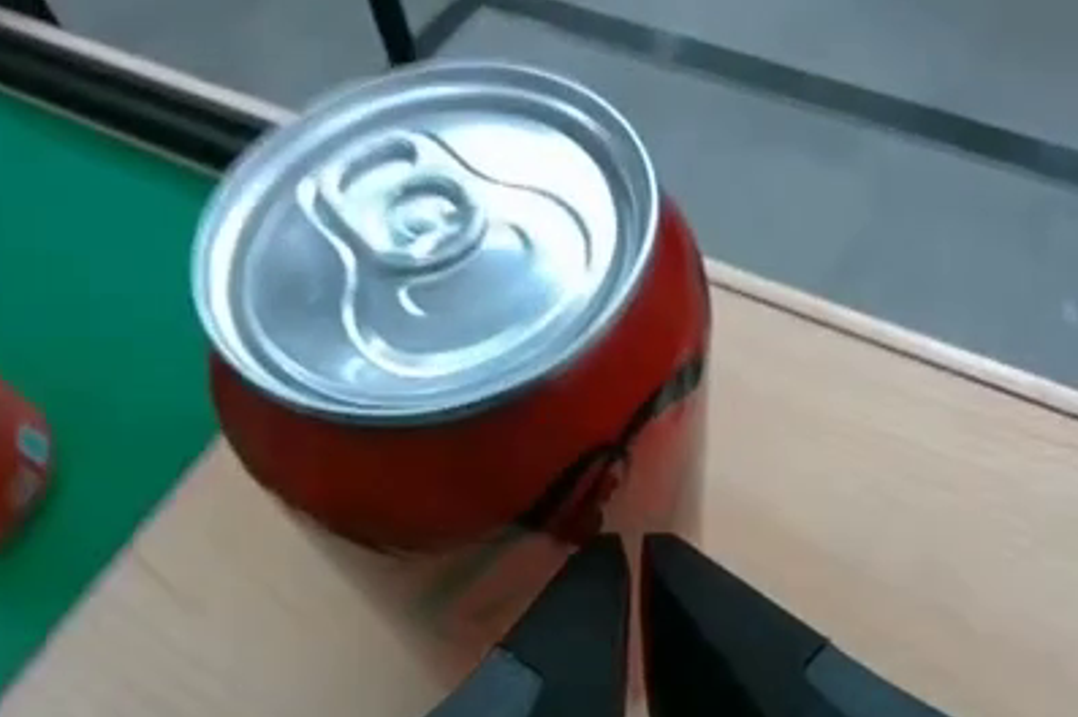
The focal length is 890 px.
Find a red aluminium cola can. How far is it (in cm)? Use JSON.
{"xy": [454, 302], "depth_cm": 10.0}
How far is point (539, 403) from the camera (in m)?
0.097
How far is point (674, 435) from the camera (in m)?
0.111
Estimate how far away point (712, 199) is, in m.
1.405
